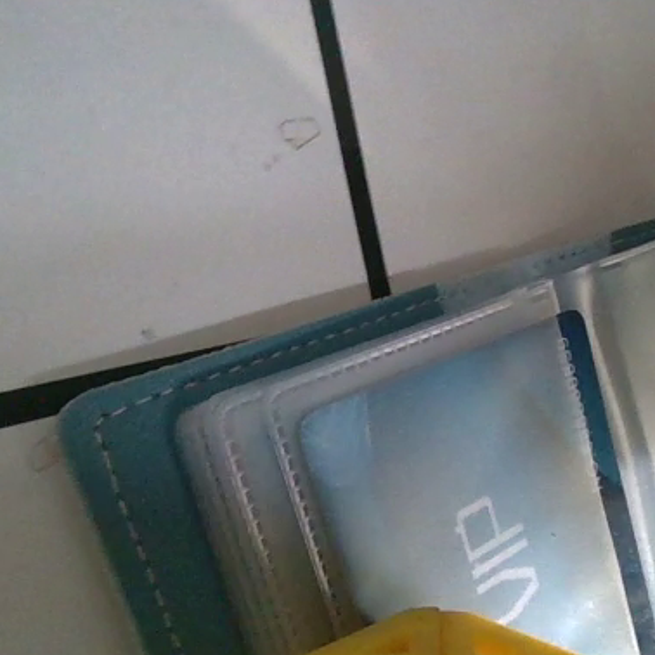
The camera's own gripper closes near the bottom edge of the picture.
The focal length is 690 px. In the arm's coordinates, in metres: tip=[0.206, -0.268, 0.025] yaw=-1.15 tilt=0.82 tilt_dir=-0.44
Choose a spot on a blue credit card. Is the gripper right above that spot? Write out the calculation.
Blue credit card: at (458, 484)
Where the gripper would land: (368, 621)
Gap right in the picture ≈ 0.008 m
Gap up in the picture ≈ 0.022 m
Picture right, in the arm's axes = (cos(yaw), sin(yaw)) = (cos(-1.15), sin(-1.15)) = (0.408, -0.913)
Picture up, in the arm's axes = (-sin(yaw), cos(yaw)) = (0.913, 0.408)
Move = gap right × picture right + gap up × picture up = 0.008 × (0.408, -0.913) + 0.022 × (0.913, 0.408) = (0.023, 0.002) m
Goal = tip + move = (0.206, -0.268) + (0.023, 0.002) = (0.229, -0.266) m
Distance to move = √(0.023² + 0.002²) = 0.023 m
Lined up (within 0.02 m)? 0.023 ≥ 0.02, so no
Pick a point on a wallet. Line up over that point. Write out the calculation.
Wallet: at (470, 444)
Where the gripper would land: (368, 621)
Gap right in the picture ≈ 0.010 m
Gap up in the picture ≈ 0.028 m
Picture right, in the arm's axes = (cos(yaw), sin(yaw)) = (cos(-1.15), sin(-1.15)) = (0.408, -0.913)
Picture up, in the arm's axes = (-sin(yaw), cos(yaw)) = (0.913, 0.408)
Move = gap right × picture right + gap up × picture up = 0.010 × (0.408, -0.913) + 0.028 × (0.913, 0.408) = (0.030, 0.002) m
Goal = tip + move = (0.206, -0.268) + (0.030, 0.002) = (0.236, -0.266) m
Distance to move = √(0.030² + 0.002²) = 0.030 m
Already lined up (within 0.02 m)? 0.030 ≥ 0.02, so no
